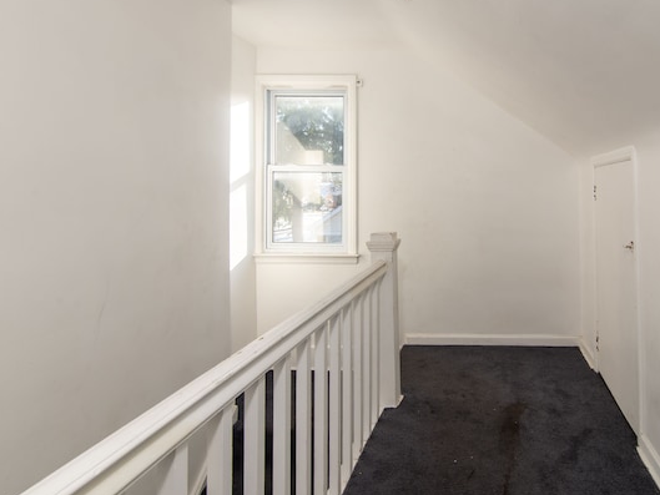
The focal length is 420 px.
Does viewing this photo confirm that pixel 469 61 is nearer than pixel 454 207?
Yes

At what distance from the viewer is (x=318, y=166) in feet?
10.6

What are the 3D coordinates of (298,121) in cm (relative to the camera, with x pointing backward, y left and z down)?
(-326, 24, -98)

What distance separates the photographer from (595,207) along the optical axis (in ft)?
8.49

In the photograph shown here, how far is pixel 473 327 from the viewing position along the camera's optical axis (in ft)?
10.5

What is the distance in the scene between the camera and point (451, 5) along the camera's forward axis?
5.67 feet

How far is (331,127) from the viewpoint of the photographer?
3239 mm

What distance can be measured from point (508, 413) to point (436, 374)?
23.1 inches

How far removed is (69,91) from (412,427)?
1.98 meters

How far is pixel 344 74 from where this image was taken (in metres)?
3.13

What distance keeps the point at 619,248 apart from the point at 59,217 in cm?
250

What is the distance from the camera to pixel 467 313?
3.18 meters

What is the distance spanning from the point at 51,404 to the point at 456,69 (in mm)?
2791

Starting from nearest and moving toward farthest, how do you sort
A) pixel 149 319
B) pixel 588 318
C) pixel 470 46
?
pixel 149 319, pixel 470 46, pixel 588 318

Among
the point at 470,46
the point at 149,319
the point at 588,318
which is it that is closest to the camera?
the point at 149,319

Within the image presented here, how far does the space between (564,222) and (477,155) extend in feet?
2.68

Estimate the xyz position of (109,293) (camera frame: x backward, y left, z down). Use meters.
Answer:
(-1.47, 0.75, 0.16)

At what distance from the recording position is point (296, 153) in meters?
3.25

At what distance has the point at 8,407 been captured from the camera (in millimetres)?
1106

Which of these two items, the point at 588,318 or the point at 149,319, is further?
the point at 588,318

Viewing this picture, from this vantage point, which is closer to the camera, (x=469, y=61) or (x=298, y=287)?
(x=469, y=61)

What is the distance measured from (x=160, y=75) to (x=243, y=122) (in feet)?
4.22

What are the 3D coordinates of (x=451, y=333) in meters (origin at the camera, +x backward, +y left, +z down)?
(-3.21, -0.95, 0.68)
